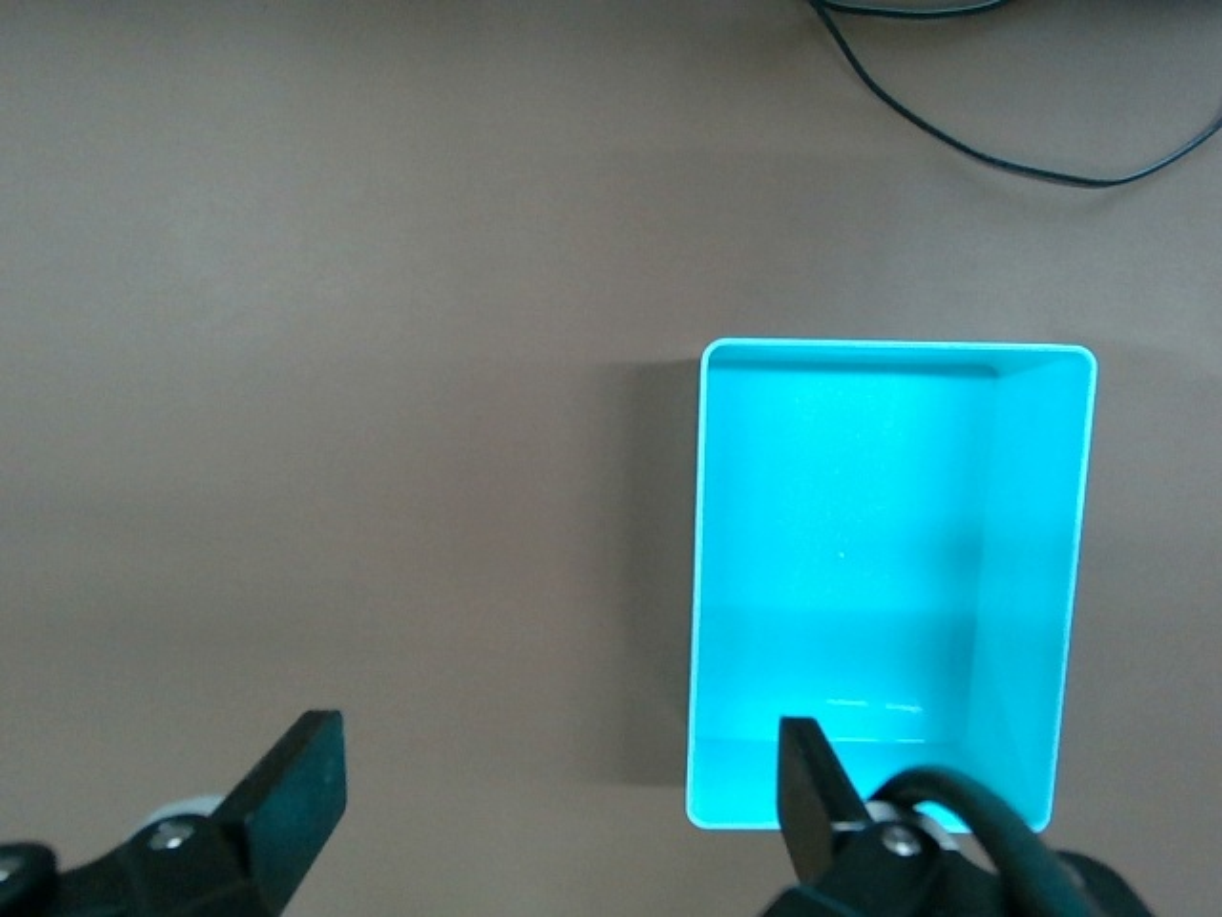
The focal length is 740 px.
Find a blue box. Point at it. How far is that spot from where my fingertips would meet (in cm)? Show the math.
Where the fingertips would meet: pixel (566, 730), depth ≈ 16.4 cm
Blue box: pixel (892, 488), depth ≈ 55.6 cm
Forward = object depth - fingertip depth = 55.6 - 16.4 = 39.2 cm
Right of the fingertips ≈ 22.0 cm
Down from the fingertips ≈ -4.0 cm
Distance = sqrt(forward^2 + right^2 + down^2) = sqrt(39.2^2 + 22.0^2 + (-4.0)^2) = 45.1 cm
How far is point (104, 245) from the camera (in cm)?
54.2
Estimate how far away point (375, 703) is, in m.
0.583
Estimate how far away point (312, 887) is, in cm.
60.3
